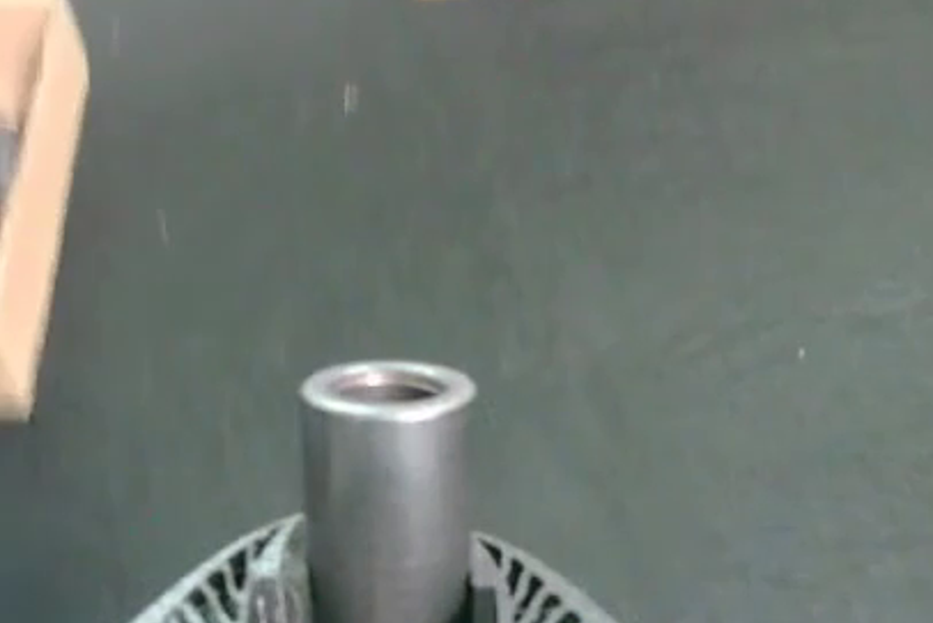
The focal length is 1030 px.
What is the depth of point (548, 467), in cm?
30.9
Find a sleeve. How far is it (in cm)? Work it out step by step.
Position in the image: (391, 497)
Opposite edges: (309, 536), (469, 536)
Span in the image = 469 - 309 = 160 px
True span ≈ 1.9 cm
Distance from the camera = focal length × true span / span in the image = 1030 × 1.9 / 160 = 12.2 cm
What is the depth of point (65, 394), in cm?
31.8
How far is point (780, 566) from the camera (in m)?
0.295
